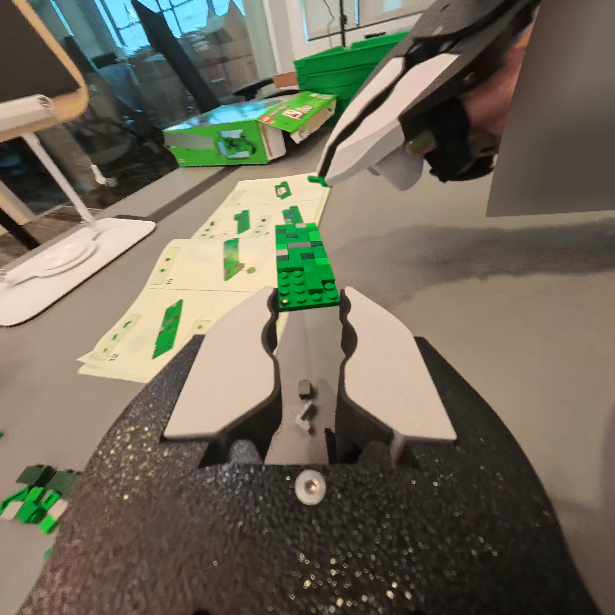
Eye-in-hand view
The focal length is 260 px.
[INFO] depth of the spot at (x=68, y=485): 15.6 cm
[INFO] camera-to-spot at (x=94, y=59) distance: 352.7 cm
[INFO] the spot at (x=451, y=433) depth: 6.3 cm
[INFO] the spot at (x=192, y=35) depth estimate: 322.8 cm
